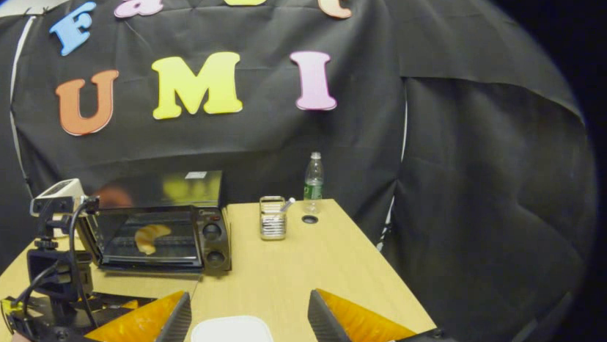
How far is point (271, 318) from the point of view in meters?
0.35

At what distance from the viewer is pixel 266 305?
0.39m

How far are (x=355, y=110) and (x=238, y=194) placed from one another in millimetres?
664

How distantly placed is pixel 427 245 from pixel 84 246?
4.160 ft

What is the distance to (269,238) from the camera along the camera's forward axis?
627mm

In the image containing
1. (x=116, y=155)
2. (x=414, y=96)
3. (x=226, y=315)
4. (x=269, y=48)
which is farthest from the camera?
(x=414, y=96)

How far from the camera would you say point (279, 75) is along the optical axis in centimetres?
89.8

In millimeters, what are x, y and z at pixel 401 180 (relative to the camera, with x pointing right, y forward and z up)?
(511, 1142, -39)

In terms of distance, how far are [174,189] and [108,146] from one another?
56.0 centimetres

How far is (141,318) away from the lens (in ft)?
0.24

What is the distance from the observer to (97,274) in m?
0.35

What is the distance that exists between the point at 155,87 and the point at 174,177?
52.2cm

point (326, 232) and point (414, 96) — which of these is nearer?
point (326, 232)

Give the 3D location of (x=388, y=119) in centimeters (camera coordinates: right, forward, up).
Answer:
(41.9, 106.7, 28.6)

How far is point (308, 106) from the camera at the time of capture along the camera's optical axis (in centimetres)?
94.6

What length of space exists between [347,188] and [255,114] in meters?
0.55

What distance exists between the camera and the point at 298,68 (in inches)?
35.97

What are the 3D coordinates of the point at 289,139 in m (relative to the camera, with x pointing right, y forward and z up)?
(-0.051, 0.954, 0.144)

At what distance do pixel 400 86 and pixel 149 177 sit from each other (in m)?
1.17

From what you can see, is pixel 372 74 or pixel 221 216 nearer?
pixel 221 216

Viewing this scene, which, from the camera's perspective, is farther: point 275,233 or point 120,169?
point 120,169

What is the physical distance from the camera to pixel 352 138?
1033mm

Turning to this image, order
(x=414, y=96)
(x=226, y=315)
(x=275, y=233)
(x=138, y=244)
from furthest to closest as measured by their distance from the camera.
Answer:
(x=414, y=96) → (x=275, y=233) → (x=138, y=244) → (x=226, y=315)
